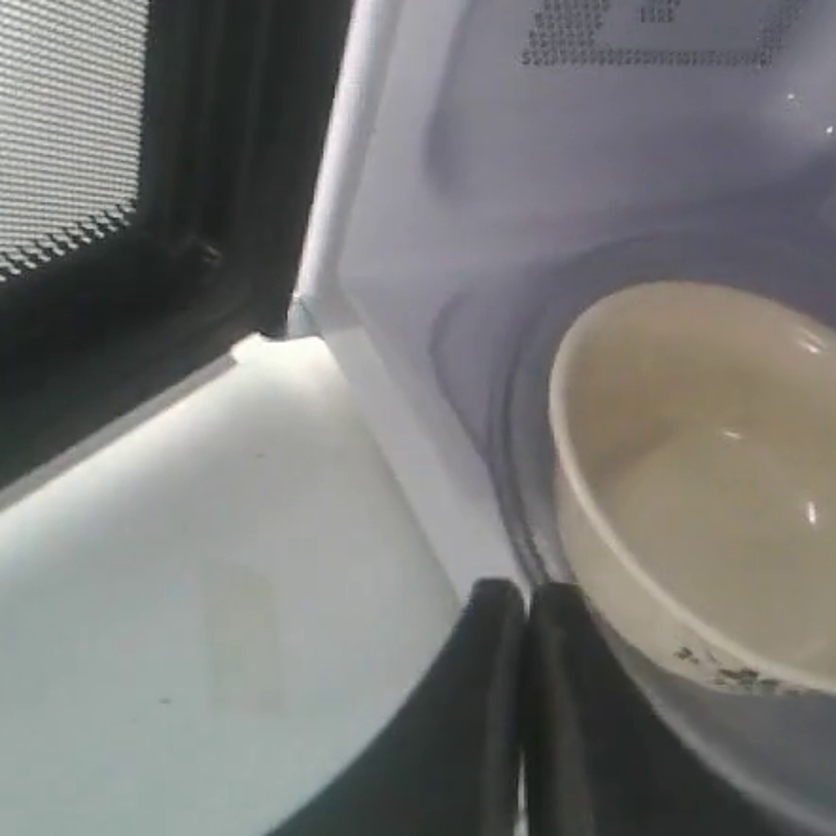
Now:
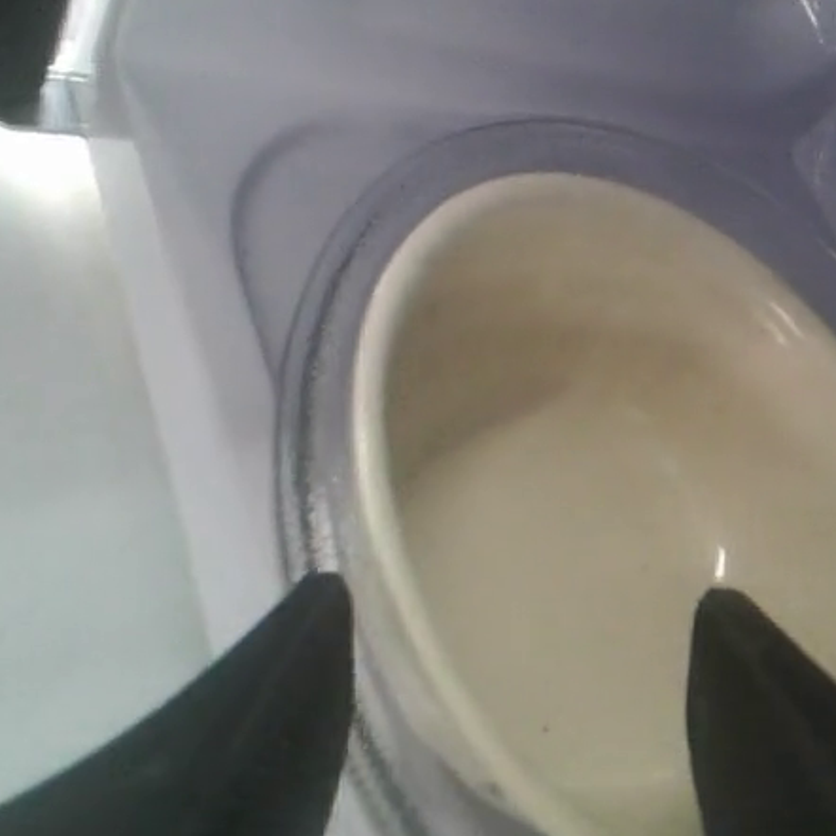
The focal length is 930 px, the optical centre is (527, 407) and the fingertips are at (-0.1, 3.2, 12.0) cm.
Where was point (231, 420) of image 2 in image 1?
[465, 488]
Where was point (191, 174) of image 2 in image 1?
[401, 340]
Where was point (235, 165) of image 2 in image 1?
[425, 327]
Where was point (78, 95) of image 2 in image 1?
[310, 309]
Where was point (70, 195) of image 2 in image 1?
[314, 374]
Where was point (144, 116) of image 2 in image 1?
[364, 310]
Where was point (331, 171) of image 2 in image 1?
[485, 315]
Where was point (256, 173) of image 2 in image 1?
[438, 329]
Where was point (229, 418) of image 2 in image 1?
[463, 487]
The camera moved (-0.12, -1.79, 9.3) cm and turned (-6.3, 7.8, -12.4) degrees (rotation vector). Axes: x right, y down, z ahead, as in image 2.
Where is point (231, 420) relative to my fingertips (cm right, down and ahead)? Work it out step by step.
In image 1: (465, 488)
Lens distortion: small
Corrected for the turn = (465, 488) rotated by (6.3, -7.8, 12.4) degrees = (332, 357)
Disparity in x = 332 - 231 = 101 px
Pixels from centre = 332 - 527 = -195 px
Depth = (focal length · move right - pixels from centre · move ahead) / disparity = (930 · (-0.12) - (-195) · 9.3) / 101 = (-111.6 - (-1813.5)) / 101 = 1701.9 / 101 = 16.9 cm
Right of the camera = (x - centre x) · depth / focal length = (231 - 527) · 16.9 / 930 = -5.4 cm
Down from the camera = (y - centre y) · depth / focal length = (420 - 407) · 16.9 / 930 = 0.2 cm
From the fingertips = (right, down, depth) - fingertips = (-5.4, 0.2, 16.9) - (-0.1, 3.2, 12.0) = (-5.3, -3.0, 4.9) cm
Between the fingers? no
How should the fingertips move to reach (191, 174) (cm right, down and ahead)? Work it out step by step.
In image 1: (401, 340)
Lens distortion: small
Corrected for the turn = (401, 340) rotated by (6.3, -7.8, 12.4) degrees = (296, 192)
Disparity in x = 296 - 191 = 105 px
Pixels from centre = 296 - 527 = -231 px
Depth = (focal length · move right - pixels from centre · move ahead) / disparity = (930 · (-0.12) - (-231) · 9.3) / 105 = (-111.6 - (-2148.3)) / 105 = 2036.7 / 105 = 19.4 cm
Right of the camera = (x - centre x) · depth / focal length = (191 - 527) · 19.4 / 930 = -7.0 cm
Down from the camera = (y - centre y) · depth / focal length = (174 - 407) · 19.4 / 930 = -4.9 cm
From the fingertips = (right, down, depth) - fingertips = (-7.0, -4.9, 19.4) - (-0.1, 3.2, 12.0) = (-6.9, -8.1, 7.4) cm
Between the fingers? no
